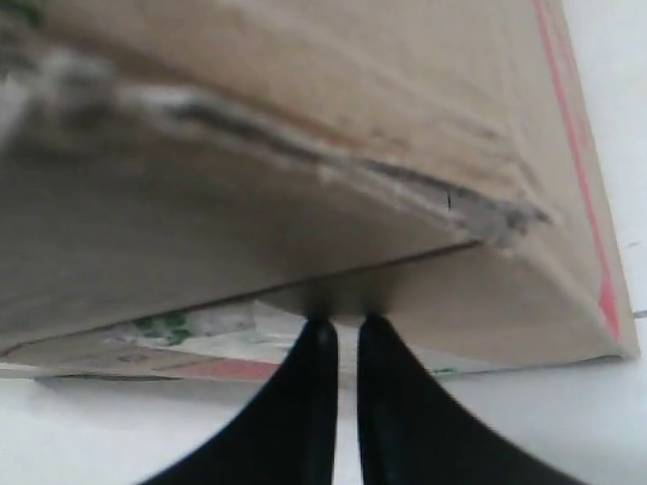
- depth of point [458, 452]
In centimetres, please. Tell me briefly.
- Close to 6.9cm.
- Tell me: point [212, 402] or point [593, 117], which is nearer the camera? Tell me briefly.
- Pretty sure it's point [593, 117].
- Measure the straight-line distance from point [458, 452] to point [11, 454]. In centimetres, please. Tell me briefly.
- Best guess: 40.0cm.
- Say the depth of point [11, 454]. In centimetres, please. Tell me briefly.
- 38.7cm.
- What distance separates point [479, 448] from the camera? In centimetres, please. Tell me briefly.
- 7.1cm or so.
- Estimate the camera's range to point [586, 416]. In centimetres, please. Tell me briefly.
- Around 23.2cm.
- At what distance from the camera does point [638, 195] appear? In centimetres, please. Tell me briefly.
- Approximately 24.3cm.
